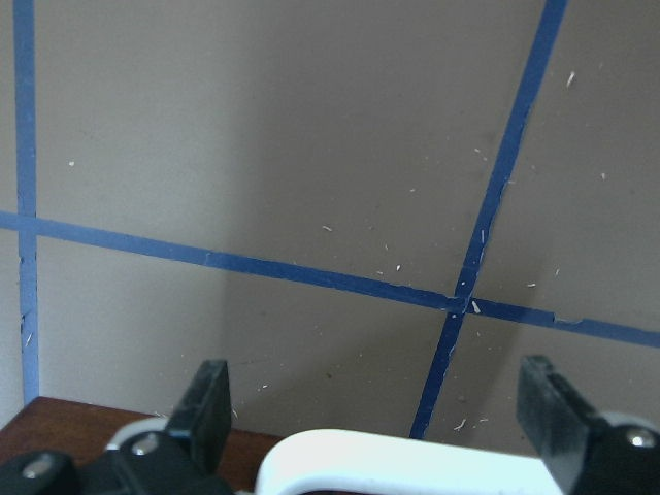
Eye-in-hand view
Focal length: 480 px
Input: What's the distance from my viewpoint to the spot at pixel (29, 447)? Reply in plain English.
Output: Measured from the camera, the spot at pixel (29, 447) is 24.4 centimetres away.
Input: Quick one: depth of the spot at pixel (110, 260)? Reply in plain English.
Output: From the viewpoint of this photo, the spot at pixel (110, 260) is 26.3 centimetres away.
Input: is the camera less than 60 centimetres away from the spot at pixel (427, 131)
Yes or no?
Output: yes
